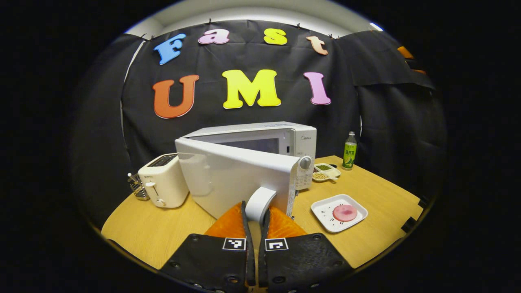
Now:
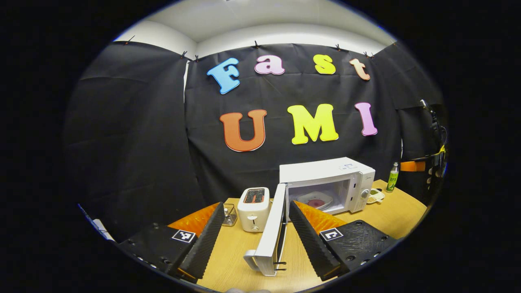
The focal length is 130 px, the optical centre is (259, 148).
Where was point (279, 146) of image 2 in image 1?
[211, 112]
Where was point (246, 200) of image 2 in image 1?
[152, 165]
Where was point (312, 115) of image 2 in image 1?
[250, 79]
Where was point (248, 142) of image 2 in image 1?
[175, 107]
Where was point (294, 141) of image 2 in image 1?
[225, 105]
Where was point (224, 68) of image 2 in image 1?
[171, 42]
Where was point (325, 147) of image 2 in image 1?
[264, 114]
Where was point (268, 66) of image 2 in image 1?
[212, 37]
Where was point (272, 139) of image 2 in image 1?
[203, 104]
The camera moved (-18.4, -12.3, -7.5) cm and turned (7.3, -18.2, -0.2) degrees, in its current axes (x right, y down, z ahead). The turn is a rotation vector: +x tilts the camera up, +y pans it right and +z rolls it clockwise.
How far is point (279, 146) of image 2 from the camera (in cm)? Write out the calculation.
In image 1: (211, 112)
Lens distortion: too large to triangulate
Depth ≈ 79.7 cm
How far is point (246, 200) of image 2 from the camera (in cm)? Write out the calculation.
In image 1: (152, 165)
Lens distortion: too large to triangulate
Depth ≈ 46.3 cm
